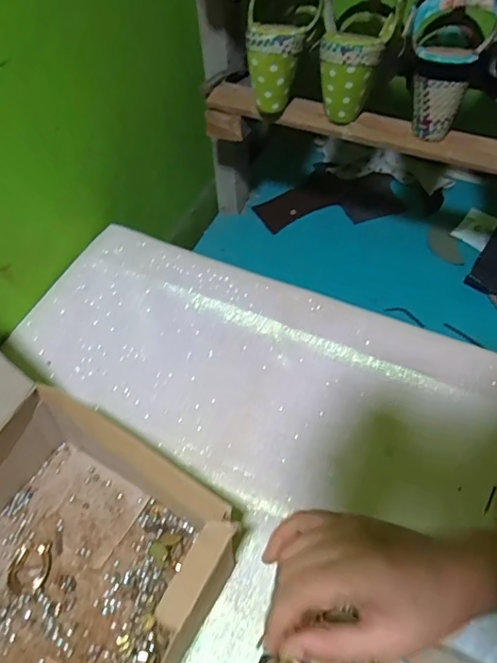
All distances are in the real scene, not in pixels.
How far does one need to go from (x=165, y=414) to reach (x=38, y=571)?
0.18 meters

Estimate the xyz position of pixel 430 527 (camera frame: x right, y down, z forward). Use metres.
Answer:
(0.159, 0.171, 0.469)

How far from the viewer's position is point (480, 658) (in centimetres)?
40.1

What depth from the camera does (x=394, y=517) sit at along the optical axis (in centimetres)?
47.0

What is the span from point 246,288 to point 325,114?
0.700ft

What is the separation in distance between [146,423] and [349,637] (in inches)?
12.16

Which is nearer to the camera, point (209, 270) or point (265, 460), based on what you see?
point (265, 460)

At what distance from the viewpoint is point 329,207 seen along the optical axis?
865 mm

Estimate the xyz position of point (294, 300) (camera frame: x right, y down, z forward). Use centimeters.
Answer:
(5.1, -3.4, 59.4)

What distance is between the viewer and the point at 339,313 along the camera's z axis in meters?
0.58

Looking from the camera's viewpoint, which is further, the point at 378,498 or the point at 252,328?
the point at 252,328

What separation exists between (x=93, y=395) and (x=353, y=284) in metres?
0.41

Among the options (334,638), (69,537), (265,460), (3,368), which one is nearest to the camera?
(334,638)

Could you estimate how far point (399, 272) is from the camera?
2.564 ft

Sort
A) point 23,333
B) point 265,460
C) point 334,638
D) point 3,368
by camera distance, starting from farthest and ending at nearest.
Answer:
point 23,333, point 265,460, point 3,368, point 334,638

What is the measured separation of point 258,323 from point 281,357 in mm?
48

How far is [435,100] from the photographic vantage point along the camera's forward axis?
20.96 inches

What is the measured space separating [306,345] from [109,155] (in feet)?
1.28

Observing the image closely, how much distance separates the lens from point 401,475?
48.3 centimetres

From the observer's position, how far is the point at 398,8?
540mm

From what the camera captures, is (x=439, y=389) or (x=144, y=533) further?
(x=439, y=389)

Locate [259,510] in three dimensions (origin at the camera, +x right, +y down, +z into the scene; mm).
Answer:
(10, 159, 476)

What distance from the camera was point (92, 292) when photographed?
0.61 meters
